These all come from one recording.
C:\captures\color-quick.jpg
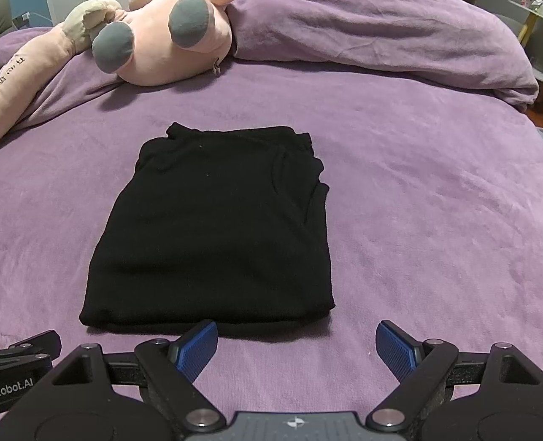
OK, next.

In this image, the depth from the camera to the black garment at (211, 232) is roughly 0.29 m.
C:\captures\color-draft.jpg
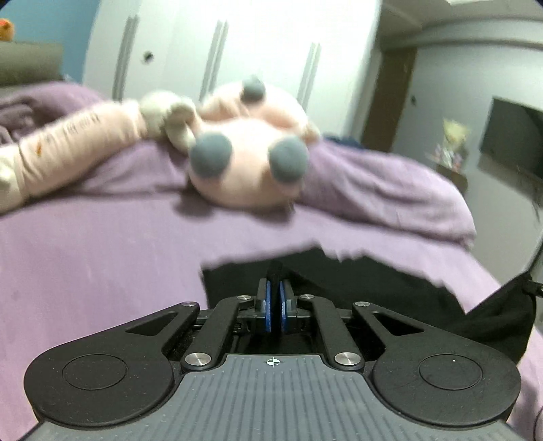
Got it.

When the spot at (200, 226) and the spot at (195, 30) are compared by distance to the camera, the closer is the spot at (200, 226).
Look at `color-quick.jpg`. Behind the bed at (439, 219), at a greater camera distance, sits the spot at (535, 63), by 1.08 m.
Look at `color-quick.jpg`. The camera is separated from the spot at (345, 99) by 0.49 m.
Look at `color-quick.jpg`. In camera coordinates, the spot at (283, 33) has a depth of 0.56 m.
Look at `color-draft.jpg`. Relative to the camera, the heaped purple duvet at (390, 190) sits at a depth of 0.66 m.
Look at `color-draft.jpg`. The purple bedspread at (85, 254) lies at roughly 0.33 m from the camera.
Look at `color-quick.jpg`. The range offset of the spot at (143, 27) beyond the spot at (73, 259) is 0.23 m.
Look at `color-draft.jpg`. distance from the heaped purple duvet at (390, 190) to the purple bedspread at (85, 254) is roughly 0.73 m
